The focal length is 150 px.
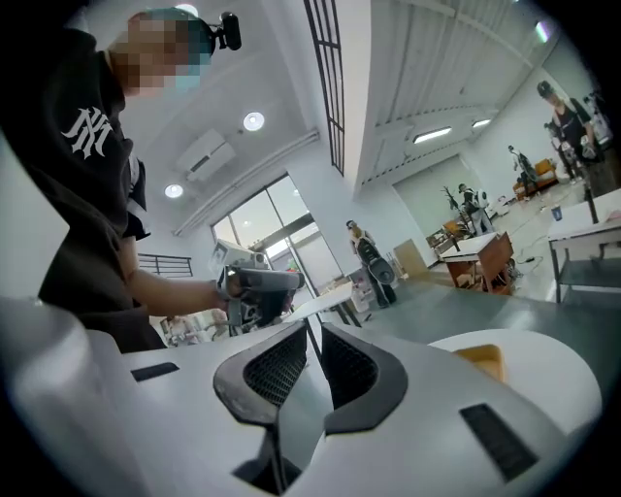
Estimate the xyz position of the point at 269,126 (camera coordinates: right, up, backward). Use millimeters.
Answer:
(-1280, 3787, -3555)

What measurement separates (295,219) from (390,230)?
2.75 meters

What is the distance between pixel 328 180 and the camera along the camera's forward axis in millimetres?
4122

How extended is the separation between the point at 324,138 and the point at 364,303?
14.979 ft

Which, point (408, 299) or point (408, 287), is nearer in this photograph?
point (408, 299)

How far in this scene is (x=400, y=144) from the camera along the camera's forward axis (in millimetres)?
2536

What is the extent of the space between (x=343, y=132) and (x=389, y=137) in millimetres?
915

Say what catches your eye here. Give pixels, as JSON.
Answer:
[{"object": "container", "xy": [483, 361]}]

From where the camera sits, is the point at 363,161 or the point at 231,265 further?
the point at 363,161

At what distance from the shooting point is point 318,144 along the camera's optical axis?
14.068ft

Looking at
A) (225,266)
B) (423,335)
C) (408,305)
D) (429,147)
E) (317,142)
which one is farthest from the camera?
(317,142)

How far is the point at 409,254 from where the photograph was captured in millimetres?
3408

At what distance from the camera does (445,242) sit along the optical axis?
3.20 m

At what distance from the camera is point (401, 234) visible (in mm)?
3561

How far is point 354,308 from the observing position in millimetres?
2902

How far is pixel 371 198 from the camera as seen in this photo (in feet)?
12.58

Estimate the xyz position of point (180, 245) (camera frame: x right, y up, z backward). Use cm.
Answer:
(-501.8, 26.8, -455.0)

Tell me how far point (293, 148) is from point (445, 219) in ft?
16.82
